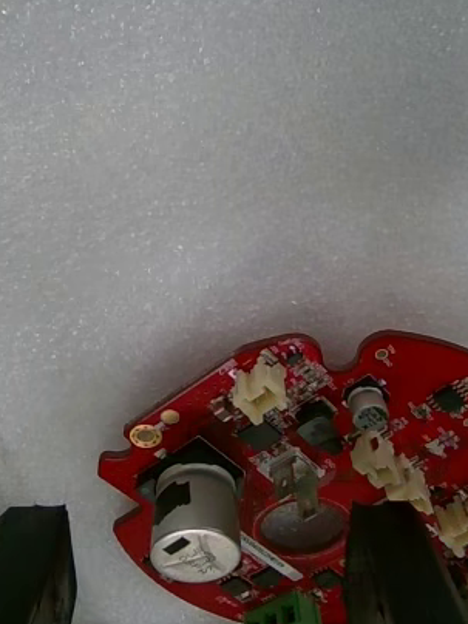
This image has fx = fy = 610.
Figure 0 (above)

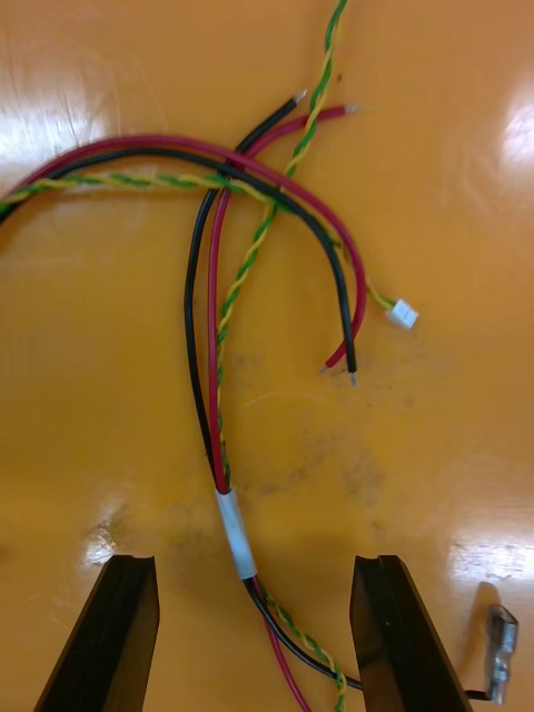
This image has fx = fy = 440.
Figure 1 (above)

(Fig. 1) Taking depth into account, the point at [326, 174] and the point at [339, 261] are 1.9 cm apart.
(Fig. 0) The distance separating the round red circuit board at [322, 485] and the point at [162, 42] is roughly 8.9 cm.
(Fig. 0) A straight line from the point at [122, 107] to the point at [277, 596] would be 11.6 cm long.
